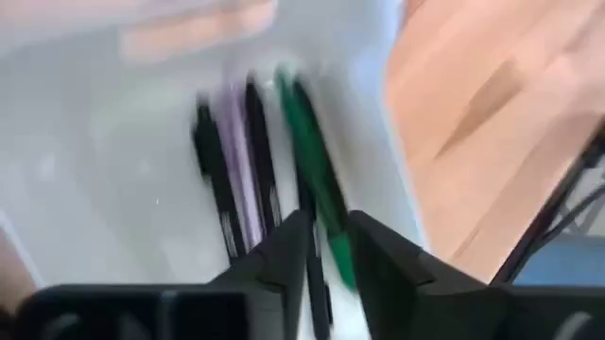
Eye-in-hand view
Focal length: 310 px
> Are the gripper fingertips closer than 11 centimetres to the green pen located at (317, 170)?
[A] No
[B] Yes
B
